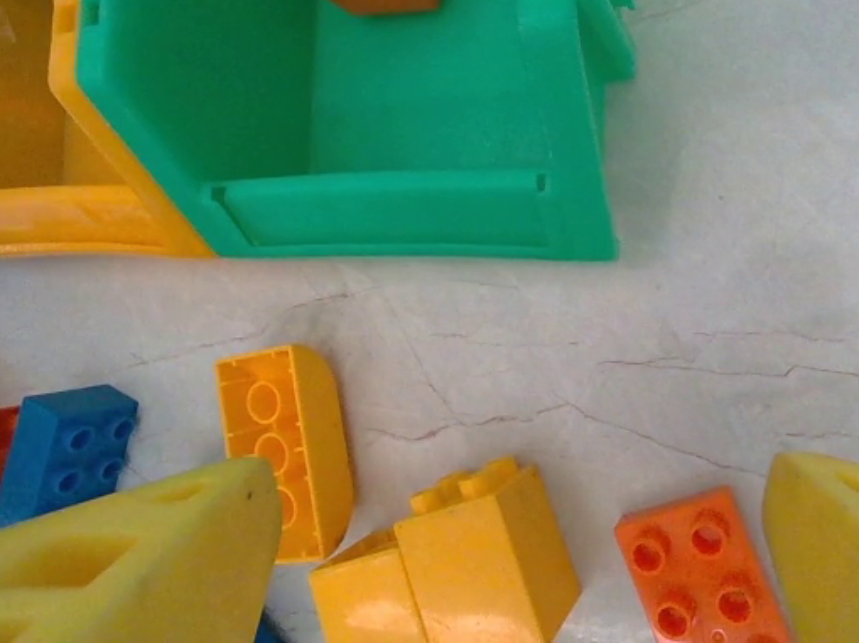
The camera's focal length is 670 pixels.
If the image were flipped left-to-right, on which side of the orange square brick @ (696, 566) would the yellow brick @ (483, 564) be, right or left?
Right.
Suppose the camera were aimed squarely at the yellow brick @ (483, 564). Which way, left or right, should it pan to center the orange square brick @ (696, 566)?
Right.
